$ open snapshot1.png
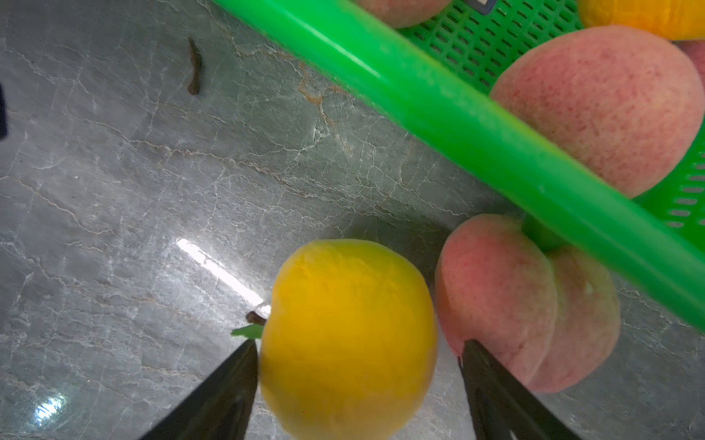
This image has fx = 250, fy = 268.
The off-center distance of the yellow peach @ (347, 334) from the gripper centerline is 0.4 cm to the left.
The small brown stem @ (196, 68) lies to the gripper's left.
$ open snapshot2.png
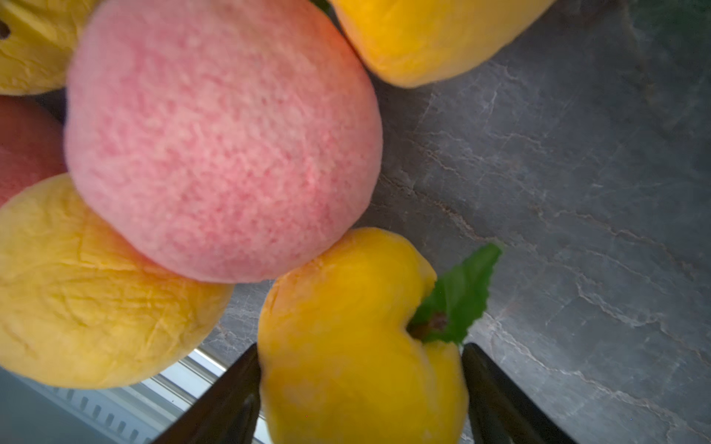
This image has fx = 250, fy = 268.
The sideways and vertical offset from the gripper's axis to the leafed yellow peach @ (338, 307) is 0.7 cm to the left and 3.0 cm up.
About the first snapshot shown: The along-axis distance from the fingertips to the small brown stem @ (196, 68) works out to 10.3 cm.
